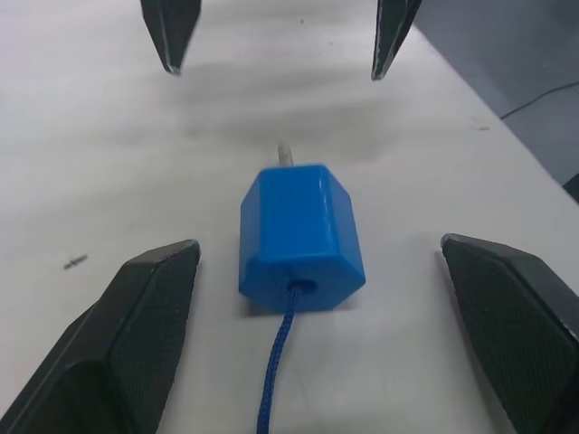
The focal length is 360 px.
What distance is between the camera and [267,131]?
0.490ft

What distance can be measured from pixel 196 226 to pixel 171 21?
0.238 feet

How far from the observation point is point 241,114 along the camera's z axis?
6.22 inches

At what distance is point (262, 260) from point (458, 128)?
10.9 cm

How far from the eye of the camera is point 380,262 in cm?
10.8

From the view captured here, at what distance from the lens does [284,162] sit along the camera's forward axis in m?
0.136

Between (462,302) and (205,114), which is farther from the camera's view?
(205,114)

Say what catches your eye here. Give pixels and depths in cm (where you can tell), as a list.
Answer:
- blue block (298, 237): 8.2 cm
- lace (269, 383)

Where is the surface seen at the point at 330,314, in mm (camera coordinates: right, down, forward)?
(12, 27, 99)

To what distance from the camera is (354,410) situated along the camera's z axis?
3.28 inches

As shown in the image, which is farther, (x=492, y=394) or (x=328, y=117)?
(x=328, y=117)

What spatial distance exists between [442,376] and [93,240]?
113 mm

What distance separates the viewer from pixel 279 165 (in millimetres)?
136

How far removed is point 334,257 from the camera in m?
0.079

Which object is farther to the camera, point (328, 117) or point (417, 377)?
point (328, 117)

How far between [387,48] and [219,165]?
0.072 m

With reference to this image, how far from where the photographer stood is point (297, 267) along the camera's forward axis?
0.080m

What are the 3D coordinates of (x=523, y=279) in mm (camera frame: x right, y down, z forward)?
(44, 12, 67)
